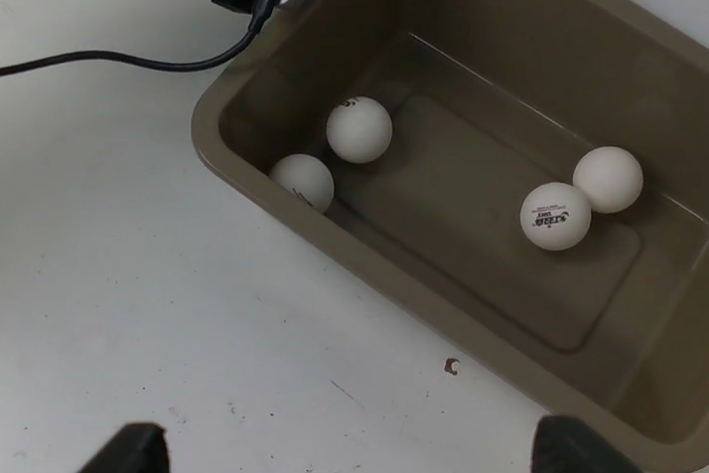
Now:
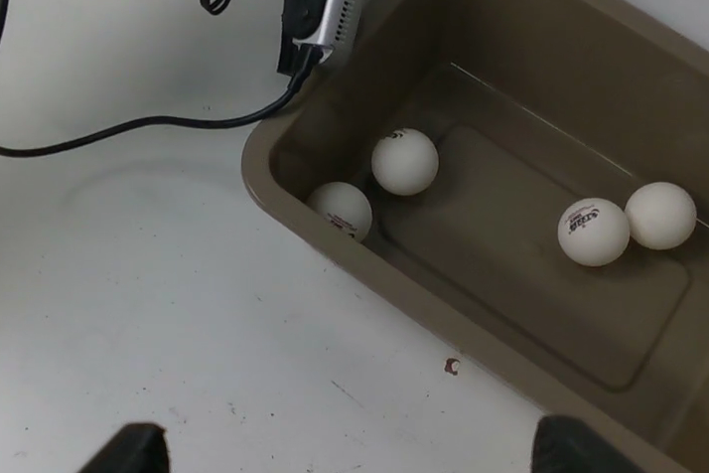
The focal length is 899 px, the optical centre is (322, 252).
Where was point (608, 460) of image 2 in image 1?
on the gripper
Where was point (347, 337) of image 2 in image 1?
[346, 337]
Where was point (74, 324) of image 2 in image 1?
[74, 324]
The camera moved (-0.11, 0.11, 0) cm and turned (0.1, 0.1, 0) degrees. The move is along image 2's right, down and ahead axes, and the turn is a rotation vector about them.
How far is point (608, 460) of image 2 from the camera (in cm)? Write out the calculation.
Same point in image 1: it moves with the camera, so can't triangulate
Estimated depth ~ 10.1 cm
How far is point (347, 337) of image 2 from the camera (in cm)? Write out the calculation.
Same point in image 1: (346, 337)
Lens distortion: small
With the camera's turn undone = (346, 337) rotated by (-0.1, -0.1, 0) degrees = (344, 339)
Parallax in x = 344 - 347 = -3 px, too small to triangulate
Estimated depth ~ 52.0 cm
